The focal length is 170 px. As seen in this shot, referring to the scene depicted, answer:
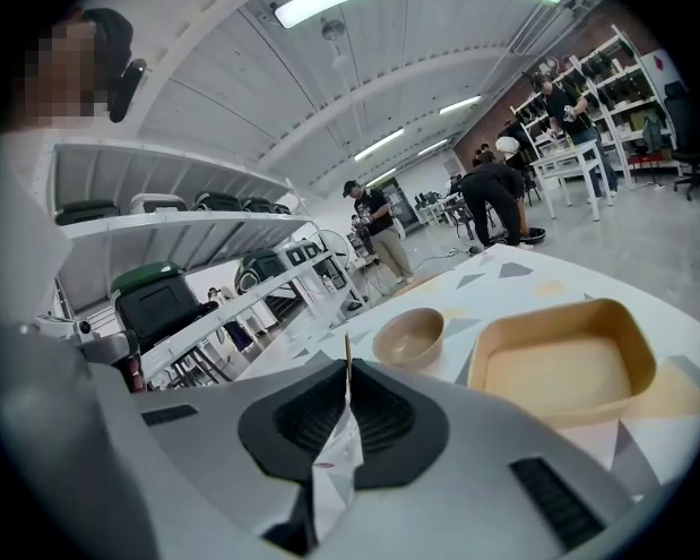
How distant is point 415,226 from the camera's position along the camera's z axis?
4.587 meters

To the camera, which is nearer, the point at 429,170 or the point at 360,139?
the point at 360,139

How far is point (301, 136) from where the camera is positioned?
1.922m

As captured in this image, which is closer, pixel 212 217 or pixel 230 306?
pixel 230 306

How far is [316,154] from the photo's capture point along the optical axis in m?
2.773

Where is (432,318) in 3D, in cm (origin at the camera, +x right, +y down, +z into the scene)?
(13.5, 6.4, 25.9)

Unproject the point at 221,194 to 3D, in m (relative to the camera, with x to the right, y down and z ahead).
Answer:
(-0.778, -0.509, 0.815)

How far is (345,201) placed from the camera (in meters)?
4.258

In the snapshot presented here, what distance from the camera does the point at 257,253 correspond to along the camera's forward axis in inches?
40.99

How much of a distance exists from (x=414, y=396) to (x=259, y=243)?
1708 mm

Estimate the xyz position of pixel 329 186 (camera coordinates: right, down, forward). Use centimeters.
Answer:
(-55.2, -250.1, 416.8)

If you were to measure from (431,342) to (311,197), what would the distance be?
4.405 metres

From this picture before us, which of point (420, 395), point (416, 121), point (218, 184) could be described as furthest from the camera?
point (416, 121)

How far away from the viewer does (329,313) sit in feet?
4.299

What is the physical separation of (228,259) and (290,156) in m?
2.255

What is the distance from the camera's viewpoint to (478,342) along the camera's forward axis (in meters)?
0.161

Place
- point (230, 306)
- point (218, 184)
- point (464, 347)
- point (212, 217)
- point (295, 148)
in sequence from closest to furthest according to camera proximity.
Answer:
1. point (464, 347)
2. point (230, 306)
3. point (212, 217)
4. point (218, 184)
5. point (295, 148)

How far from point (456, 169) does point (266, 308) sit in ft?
21.224

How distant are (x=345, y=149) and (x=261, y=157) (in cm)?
186.1

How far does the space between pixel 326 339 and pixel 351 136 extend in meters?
3.709

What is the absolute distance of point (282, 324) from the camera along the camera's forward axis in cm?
366.9

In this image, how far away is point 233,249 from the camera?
1.181 m

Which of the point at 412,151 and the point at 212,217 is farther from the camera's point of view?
the point at 412,151
